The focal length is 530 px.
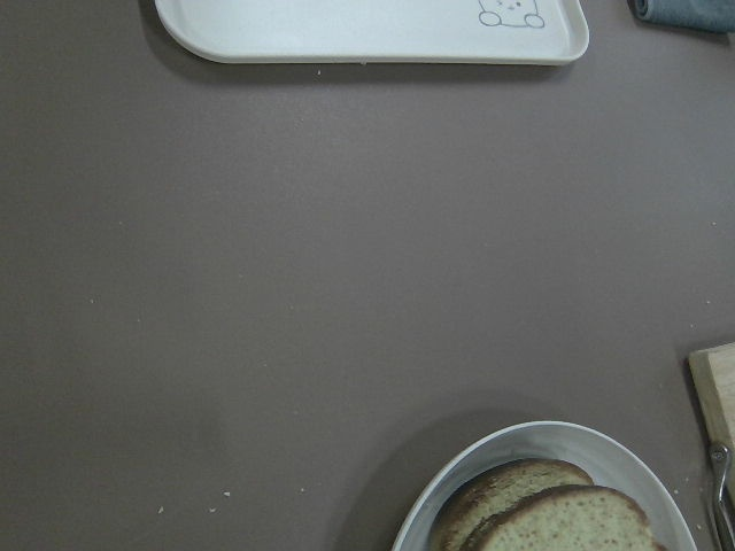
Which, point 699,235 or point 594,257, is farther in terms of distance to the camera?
point 699,235

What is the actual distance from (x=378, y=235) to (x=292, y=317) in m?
0.070

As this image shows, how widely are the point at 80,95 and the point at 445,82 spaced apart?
0.711ft

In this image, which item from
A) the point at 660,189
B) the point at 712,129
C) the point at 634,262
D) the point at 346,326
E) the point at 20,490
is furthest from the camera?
the point at 712,129

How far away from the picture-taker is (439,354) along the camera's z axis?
0.303 meters

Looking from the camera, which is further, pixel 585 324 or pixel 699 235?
pixel 699 235

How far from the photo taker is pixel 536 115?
377mm

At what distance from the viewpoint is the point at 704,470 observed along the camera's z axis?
352 mm

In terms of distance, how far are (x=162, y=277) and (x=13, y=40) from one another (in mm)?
138

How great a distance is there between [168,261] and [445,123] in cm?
19.3

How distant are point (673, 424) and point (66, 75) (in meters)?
0.413

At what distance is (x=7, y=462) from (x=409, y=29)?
326 mm

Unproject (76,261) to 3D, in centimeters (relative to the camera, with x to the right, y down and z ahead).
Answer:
(-13.5, -0.8, 24.7)

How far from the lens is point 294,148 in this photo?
0.302 metres

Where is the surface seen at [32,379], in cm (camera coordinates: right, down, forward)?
(-14.4, 4.3, 22.9)

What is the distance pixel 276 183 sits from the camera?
0.959 ft

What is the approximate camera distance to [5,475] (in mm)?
218

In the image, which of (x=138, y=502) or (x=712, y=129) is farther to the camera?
(x=712, y=129)

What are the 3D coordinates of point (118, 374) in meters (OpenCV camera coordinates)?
(-0.113, 0.044, 0.242)

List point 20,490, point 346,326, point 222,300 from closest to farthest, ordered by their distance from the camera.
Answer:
point 20,490
point 222,300
point 346,326

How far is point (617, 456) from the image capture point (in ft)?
0.982

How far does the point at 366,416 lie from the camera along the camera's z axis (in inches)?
10.97

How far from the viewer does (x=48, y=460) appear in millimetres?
224
